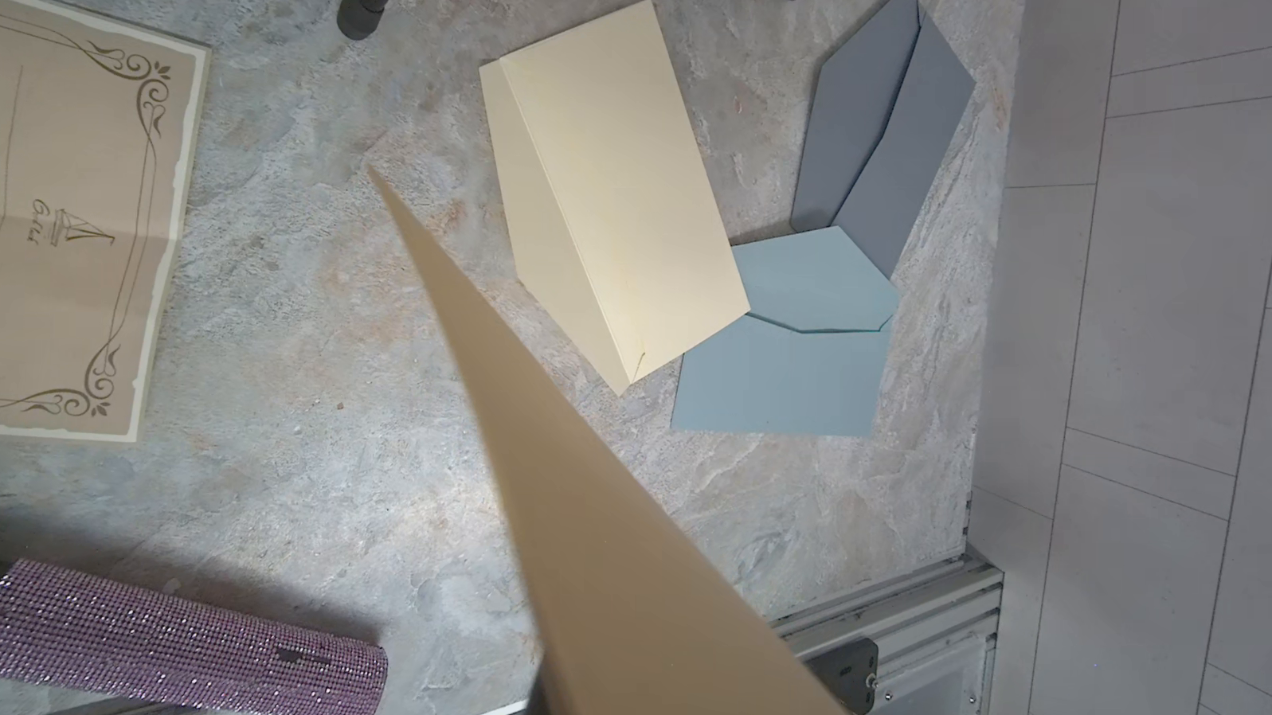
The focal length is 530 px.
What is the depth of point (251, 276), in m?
0.278
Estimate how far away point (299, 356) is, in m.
0.292
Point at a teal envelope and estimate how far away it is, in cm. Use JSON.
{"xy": [788, 370], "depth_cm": 44.6}
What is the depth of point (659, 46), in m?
0.362
